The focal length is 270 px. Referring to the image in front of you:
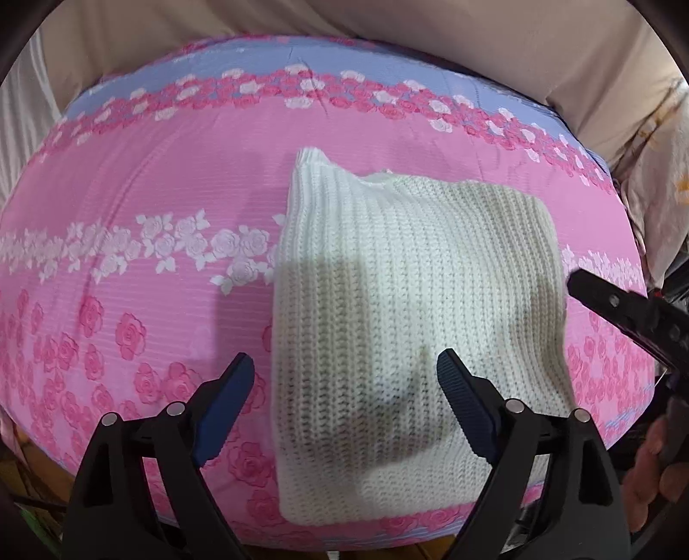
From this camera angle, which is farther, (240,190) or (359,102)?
(359,102)

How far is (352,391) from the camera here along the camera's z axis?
12.6 cm

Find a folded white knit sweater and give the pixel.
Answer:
(405, 327)

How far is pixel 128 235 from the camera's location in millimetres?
190

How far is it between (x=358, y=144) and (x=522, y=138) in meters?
0.341

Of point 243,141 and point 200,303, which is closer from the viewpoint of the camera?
point 200,303

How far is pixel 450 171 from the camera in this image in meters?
0.283

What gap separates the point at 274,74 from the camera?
1.026 feet

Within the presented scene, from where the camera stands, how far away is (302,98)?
292 millimetres

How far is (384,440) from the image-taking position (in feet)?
0.406

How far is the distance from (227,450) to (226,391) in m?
0.111

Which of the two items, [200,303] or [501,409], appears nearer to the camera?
[501,409]

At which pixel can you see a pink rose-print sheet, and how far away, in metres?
(172, 206), 0.207 metres

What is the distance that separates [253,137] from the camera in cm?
25.1

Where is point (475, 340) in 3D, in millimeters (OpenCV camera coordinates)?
(83, 37, 152)

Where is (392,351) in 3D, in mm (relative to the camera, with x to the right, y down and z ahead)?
(25, 36, 134)

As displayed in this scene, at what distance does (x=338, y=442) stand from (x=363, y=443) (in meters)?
0.013

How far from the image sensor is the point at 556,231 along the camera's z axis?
0.938ft

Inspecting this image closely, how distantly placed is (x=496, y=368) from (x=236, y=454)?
0.188m

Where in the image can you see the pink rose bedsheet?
[128,224]
